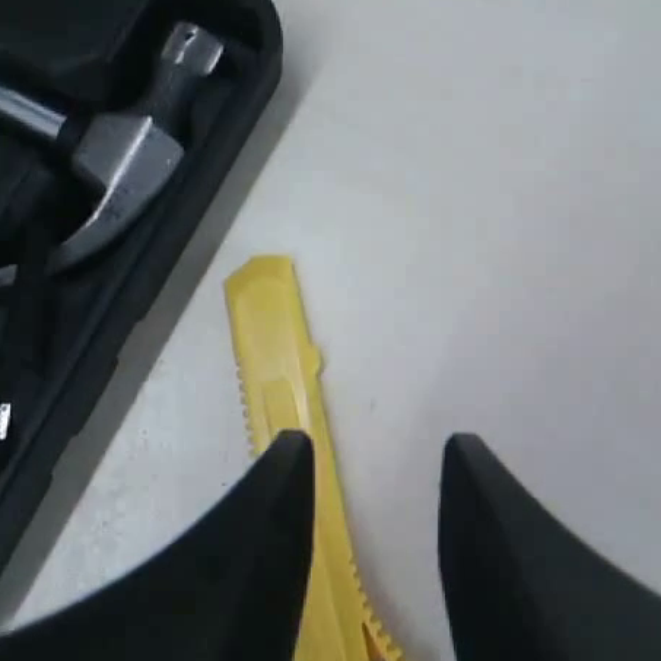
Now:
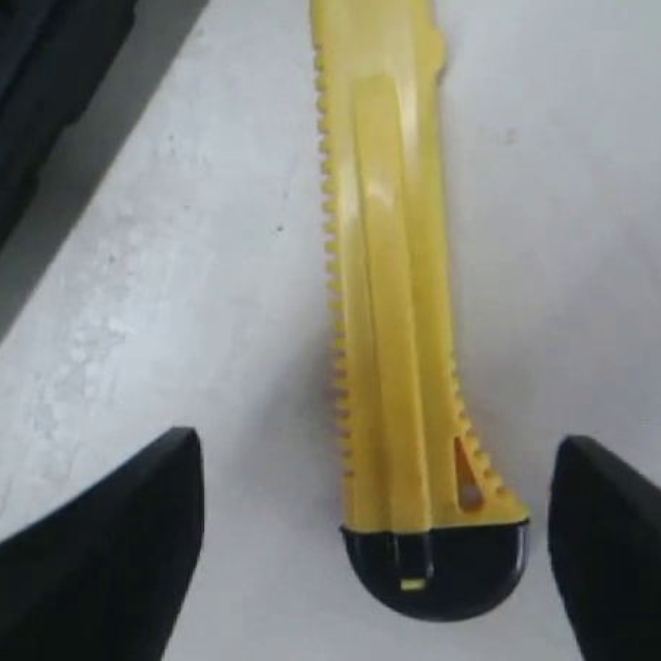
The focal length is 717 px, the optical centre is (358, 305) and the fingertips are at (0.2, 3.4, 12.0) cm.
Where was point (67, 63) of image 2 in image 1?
[77, 400]
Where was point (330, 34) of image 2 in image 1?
[246, 355]
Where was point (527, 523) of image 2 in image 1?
out of view
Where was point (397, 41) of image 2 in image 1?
[288, 358]
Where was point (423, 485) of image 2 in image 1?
out of view
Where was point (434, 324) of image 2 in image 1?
[336, 540]
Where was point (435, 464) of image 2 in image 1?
[350, 646]
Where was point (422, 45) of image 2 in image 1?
[305, 358]
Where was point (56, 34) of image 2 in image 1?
[71, 385]
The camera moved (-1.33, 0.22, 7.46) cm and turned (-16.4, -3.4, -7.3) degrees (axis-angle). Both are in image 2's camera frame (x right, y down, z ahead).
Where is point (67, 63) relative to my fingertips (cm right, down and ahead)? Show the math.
Match in image 1: (77, 400)
Lens distortion: small
With the camera's turn undone = (77, 400) rotated by (16.4, 3.4, 7.3) degrees = (126, 160)
Parallax in y = 160 - 63 = 97 px
Pixels from centre = 160 - 305 = -145 px
Depth = (focal length * move down - pixels from centre * move ahead) / parallax = (717 * 0.22 - (-145) * 7.46) / 97 = (157.74 - (-1081.7)) / 97 = 1239.44 / 97 = 12.8 cm
Right of the camera = (x - centre x) * depth / focal length = (67 - 358) * 12.8 / 717 = -5.2 cm
Down from the camera = (y - centre y) * depth / focal length = (63 - 305) * 12.8 / 717 = -4.3 cm
From the fingertips = (right, down, depth) - fingertips = (-5.2, -4.3, 12.8) - (0.2, 3.4, 12.0) = (-5.4, -7.7, 0.8) cm
Between the fingers? no
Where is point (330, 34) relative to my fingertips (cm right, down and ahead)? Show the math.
Match in image 1: (246, 355)
Lens distortion: small
With the camera's turn undone = (246, 355) rotated by (16.4, 3.4, 7.3) degrees = (295, 136)
Parallax in y = 136 - 34 = 102 px
Pixels from centre = 136 - 305 = -169 px
Depth = (focal length * move down - pixels from centre * move ahead) / parallax = (717 * 0.22 - (-169) * 7.46) / 102 = (157.74 - (-1260.74)) / 102 = 1418.48 / 102 = 13.9 cm
Right of the camera = (x - centre x) * depth / focal length = (330 - 358) * 13.9 / 717 = -0.5 cm
Down from the camera = (y - centre y) * depth / focal length = (34 - 305) * 13.9 / 717 = -5.3 cm
From the fingertips = (right, down, depth) - fingertips = (-0.5, -5.3, 13.9) - (0.2, 3.4, 12.0) = (-0.7, -8.7, 1.9) cm
Between the fingers? no
